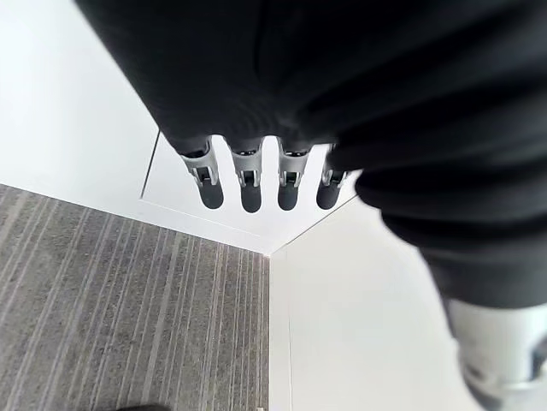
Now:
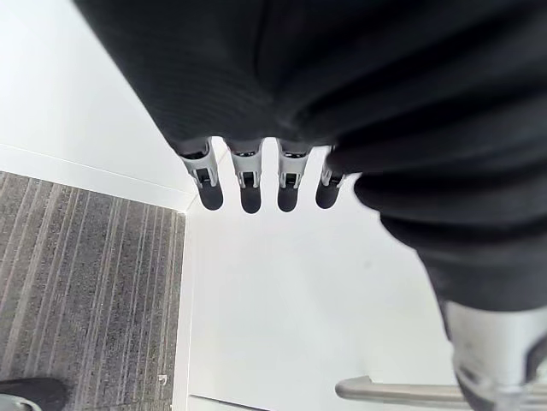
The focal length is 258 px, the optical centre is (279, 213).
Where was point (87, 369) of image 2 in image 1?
[204, 398]
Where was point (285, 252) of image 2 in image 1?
[405, 311]
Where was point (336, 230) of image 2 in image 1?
hidden
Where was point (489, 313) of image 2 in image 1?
on the gripper
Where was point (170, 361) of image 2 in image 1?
[265, 395]
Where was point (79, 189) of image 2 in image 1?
[193, 235]
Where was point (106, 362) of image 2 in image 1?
[217, 392]
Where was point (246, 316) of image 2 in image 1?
[359, 362]
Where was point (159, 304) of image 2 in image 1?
[254, 340]
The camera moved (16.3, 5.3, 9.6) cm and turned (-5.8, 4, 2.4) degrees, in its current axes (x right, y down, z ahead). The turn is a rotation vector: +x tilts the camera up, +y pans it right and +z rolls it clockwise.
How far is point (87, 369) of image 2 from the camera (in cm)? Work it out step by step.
Same point in image 1: (204, 398)
Lens distortion: small
With the camera's turn undone = (204, 398) rotated by (5.8, -4, -2.4) degrees = (197, 367)
Disparity in x = 197 - 87 = 110 px
Pixels from centre = 197 - 279 = -82 px
Depth = (focal length * move right - pixels from centre * move ahead) / disparity = (258 * 16.3 - (-82) * 9.6) / 110 = (4205.4 - (-787.2)) / 110 = 4992.6 / 110 = 45.4 cm
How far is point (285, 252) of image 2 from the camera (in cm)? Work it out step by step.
Same point in image 1: (405, 311)
Lens distortion: small
With the camera's turn undone = (405, 311) rotated by (5.8, -4, -2.4) degrees = (383, 275)
Disparity in x = 383 - 285 = 98 px
Pixels from centre = 383 - 279 = 104 px
Depth = (focal length * move right - pixels from centre * move ahead) / disparity = (258 * 16.3 - 104 * 9.6) / 98 = (4205.4 - 998.4) / 98 = 3207 / 98 = 32.7 cm
